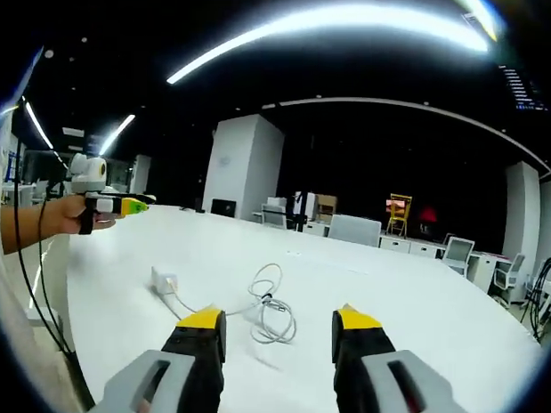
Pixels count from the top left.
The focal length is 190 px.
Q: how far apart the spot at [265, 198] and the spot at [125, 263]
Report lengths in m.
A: 3.277 metres
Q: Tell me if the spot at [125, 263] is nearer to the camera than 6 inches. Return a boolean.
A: false
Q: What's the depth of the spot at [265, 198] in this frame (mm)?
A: 3535 millimetres
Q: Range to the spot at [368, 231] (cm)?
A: 146.4 centimetres
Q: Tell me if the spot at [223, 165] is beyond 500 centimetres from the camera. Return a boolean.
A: false
